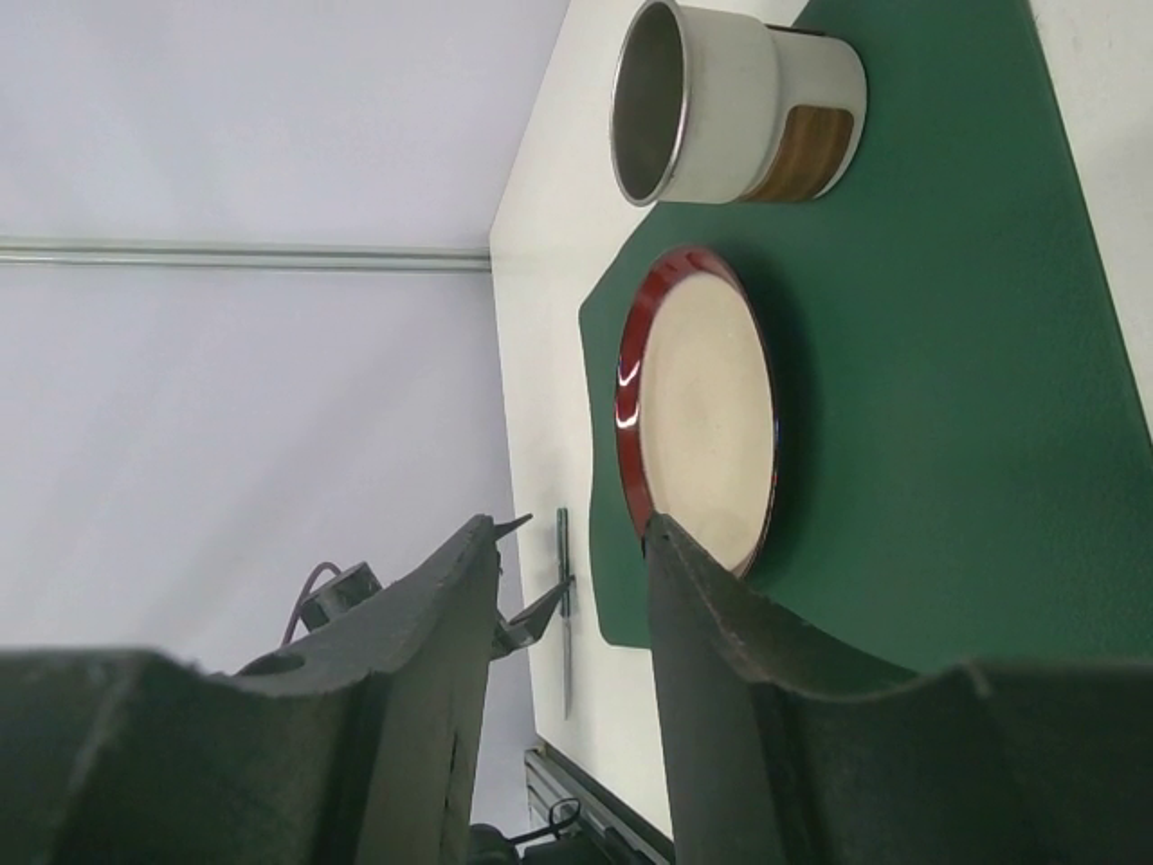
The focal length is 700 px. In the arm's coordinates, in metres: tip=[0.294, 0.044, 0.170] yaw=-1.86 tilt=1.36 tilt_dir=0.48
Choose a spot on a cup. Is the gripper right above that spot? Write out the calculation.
Cup: pixel (730, 107)
Spot straight below the gripper: (1108, 486)
Offset right in the image ~ -0.095 m
Offset up in the image ~ 0.127 m
Image right, in the arm's axes = (cos(yaw), sin(yaw)) = (cos(-1.86), sin(-1.86)) = (-0.285, -0.958)
Image up, in the arm's axes = (-sin(yaw), cos(yaw)) = (0.958, -0.285)
Move = offset right * image right + offset up * image up = -0.095 * (-0.285, -0.958) + 0.127 * (0.958, -0.285) = (0.149, 0.055) m
Target = tip + move = (0.294, 0.044) + (0.149, 0.055) = (0.443, 0.099) m
Distance to move = sqrt(0.149**2 + 0.055**2) = 0.159 m
Lined up (within 0.02 m)? 0.159 >= 0.02, so no
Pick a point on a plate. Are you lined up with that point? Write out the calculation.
Plate: pixel (703, 424)
Spot straight below the gripper: (1108, 486)
Offset right in the image ~ -0.223 m
Offset up in the image ~ 0.002 m
Image right, in the arm's axes = (cos(yaw), sin(yaw)) = (cos(-1.86), sin(-1.86)) = (-0.285, -0.958)
Image up, in the arm's axes = (-sin(yaw), cos(yaw)) = (0.958, -0.285)
Move = offset right * image right + offset up * image up = -0.223 * (-0.285, -0.958) + 0.002 * (0.958, -0.285) = (0.065, 0.213) m
Target = tip + move = (0.294, 0.044) + (0.065, 0.213) = (0.359, 0.257) m
Distance to move = sqrt(0.065**2 + 0.213**2) = 0.223 m
Lined up (within 0.02 m)? 0.223 >= 0.02, so no
